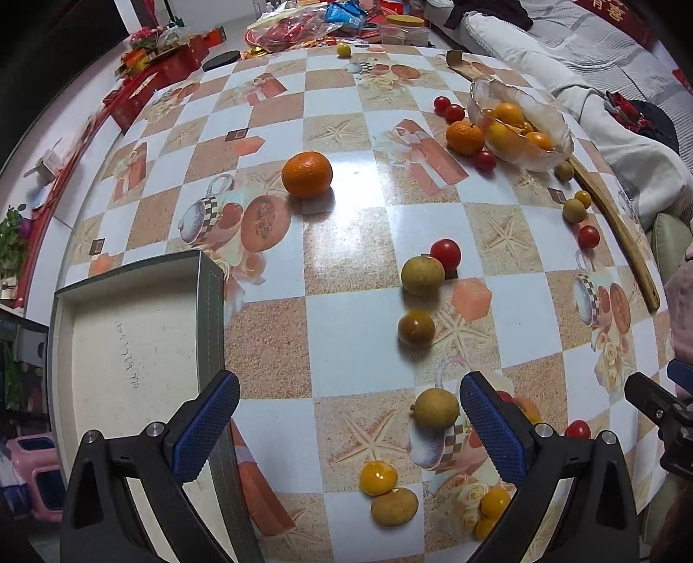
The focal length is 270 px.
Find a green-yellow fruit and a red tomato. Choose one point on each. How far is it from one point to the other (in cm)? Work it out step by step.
Green-yellow fruit: at (436, 407), depth: about 13.0 cm
Red tomato: at (446, 251), depth: about 16.3 cm
Difference across the image: about 9.1 cm
Depth difference = 16.3 - 13.0 = 3.3 cm
Straight-line distance = sqrt(difference across the image^2 + depth difference^2) = sqrt(9.1^2 + 3.3^2) = 9.7 cm
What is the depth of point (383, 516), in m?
0.113
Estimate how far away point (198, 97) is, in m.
0.273
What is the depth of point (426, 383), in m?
0.156
